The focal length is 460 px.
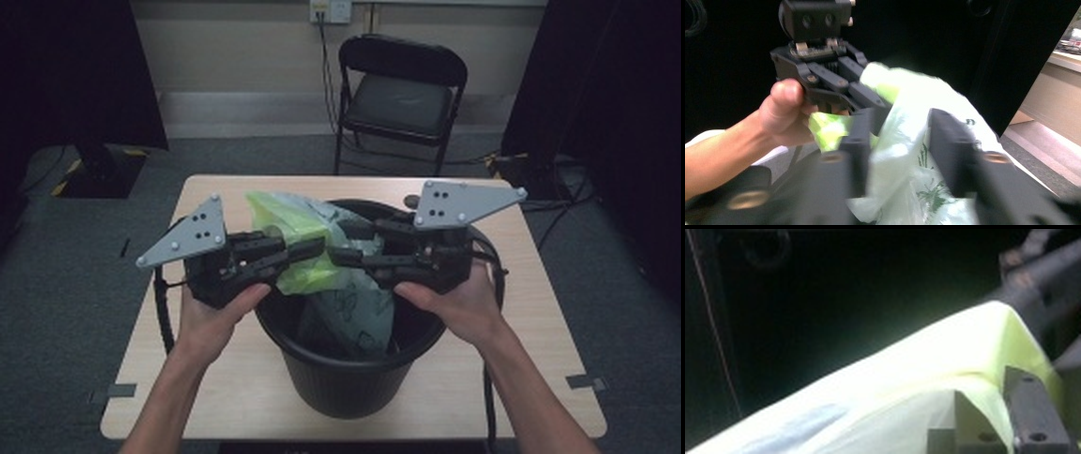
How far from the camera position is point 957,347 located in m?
0.106

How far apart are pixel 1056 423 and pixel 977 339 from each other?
34 millimetres

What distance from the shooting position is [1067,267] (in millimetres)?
164

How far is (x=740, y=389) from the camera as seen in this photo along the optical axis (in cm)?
166.2

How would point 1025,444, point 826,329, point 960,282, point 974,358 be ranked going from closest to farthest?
point 1025,444, point 974,358, point 960,282, point 826,329

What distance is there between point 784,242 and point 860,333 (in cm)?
37.4

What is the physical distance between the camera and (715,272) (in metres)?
1.543

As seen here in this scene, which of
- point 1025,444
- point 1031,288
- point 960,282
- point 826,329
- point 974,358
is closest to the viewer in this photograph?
point 1025,444

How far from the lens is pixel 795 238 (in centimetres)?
151.7

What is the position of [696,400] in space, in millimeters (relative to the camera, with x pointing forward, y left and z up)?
(1573, 596, -196)

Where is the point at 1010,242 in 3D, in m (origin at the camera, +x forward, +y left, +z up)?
(1.192, -0.338, 0.261)

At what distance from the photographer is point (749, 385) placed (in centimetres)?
168.0

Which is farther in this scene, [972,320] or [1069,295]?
[1069,295]

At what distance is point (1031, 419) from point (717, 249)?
1.580 m

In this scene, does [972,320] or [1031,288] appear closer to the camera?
[972,320]

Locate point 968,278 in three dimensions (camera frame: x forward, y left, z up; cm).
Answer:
(127.3, -24.1, 17.6)

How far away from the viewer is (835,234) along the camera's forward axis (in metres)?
1.441

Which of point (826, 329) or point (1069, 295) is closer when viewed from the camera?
point (1069, 295)

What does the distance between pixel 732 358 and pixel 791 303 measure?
0.273 m

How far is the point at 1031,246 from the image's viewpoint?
0.601 ft

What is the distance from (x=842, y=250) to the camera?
1.447 meters

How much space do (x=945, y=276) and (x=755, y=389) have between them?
0.823 metres

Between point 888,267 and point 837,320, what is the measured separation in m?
0.259
